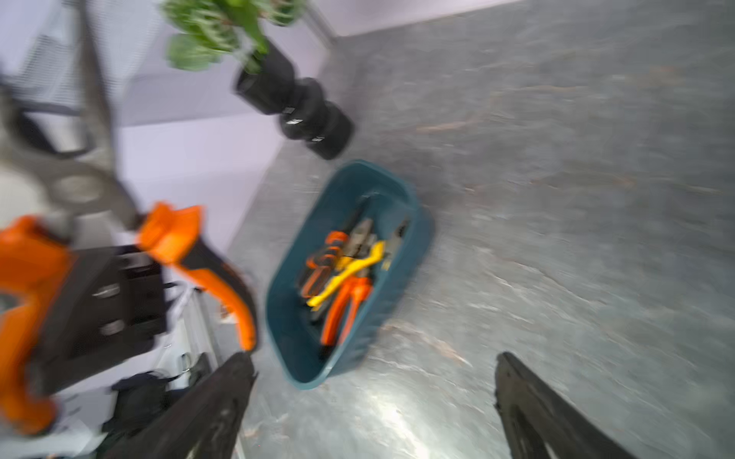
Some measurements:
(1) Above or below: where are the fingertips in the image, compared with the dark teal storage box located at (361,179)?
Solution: The fingertips appear below the dark teal storage box located at (361,179) in the image.
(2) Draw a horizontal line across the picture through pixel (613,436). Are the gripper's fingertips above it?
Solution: Yes.
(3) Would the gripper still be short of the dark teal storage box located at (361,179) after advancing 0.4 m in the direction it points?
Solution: no
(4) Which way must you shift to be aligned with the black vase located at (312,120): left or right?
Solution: Left, no doubt.
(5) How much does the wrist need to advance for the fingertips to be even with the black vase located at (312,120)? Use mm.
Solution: The black vase located at (312,120): 378 mm.
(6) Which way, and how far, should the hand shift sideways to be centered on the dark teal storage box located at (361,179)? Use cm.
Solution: 1.4 cm to the left, roughly.
